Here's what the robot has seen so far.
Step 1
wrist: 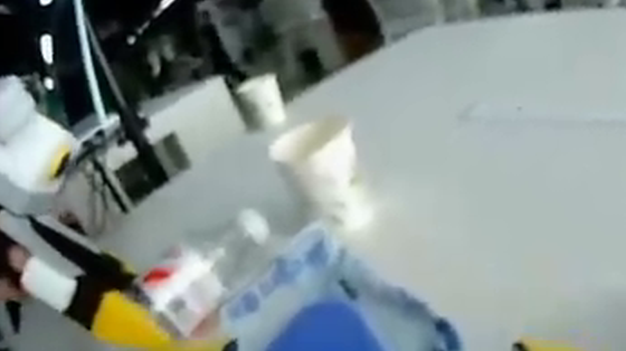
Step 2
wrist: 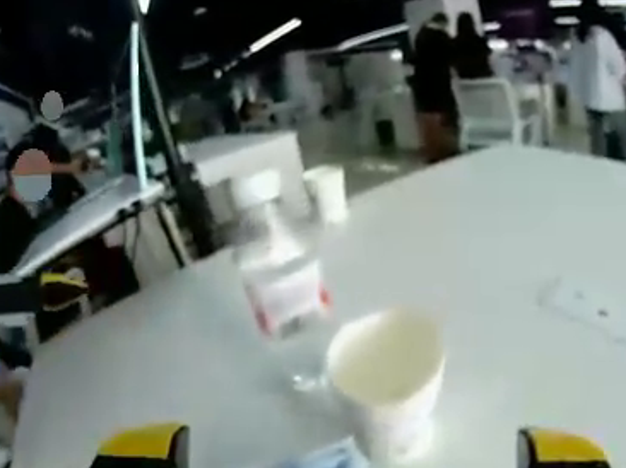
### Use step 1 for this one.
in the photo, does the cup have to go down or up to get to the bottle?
Down.

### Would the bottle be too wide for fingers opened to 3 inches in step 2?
No.

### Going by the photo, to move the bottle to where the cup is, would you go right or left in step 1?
Right.

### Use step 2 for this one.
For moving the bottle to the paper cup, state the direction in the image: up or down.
Down.

